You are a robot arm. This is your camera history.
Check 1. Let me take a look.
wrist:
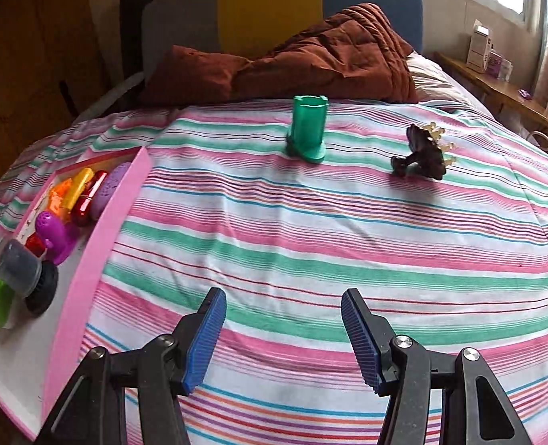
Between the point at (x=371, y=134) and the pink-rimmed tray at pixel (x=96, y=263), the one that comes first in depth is the pink-rimmed tray at pixel (x=96, y=263).
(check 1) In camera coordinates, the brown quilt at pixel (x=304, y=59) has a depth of 320 mm.
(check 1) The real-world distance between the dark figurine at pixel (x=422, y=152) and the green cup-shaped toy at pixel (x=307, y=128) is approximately 121 mm.
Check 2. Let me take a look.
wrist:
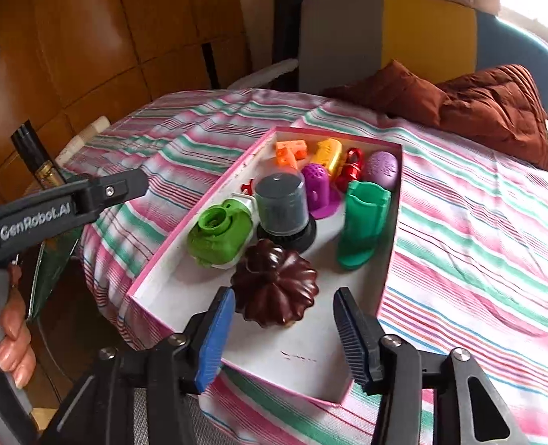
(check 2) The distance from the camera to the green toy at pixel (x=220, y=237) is 201 mm.
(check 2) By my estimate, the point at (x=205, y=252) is 202 mm from the camera.
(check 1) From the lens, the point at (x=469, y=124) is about 310 mm away.
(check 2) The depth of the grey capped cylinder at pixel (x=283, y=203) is 185 mm.
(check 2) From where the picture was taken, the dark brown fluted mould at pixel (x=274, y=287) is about 148 mm away.
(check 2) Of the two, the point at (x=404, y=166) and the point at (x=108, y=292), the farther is the point at (x=404, y=166).
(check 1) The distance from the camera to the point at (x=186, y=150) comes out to 272 mm.
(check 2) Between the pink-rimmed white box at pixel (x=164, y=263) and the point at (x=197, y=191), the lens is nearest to the pink-rimmed white box at pixel (x=164, y=263).
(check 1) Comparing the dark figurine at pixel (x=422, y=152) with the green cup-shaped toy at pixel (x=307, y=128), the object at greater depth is the green cup-shaped toy.
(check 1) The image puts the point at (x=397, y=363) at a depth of 64 mm.
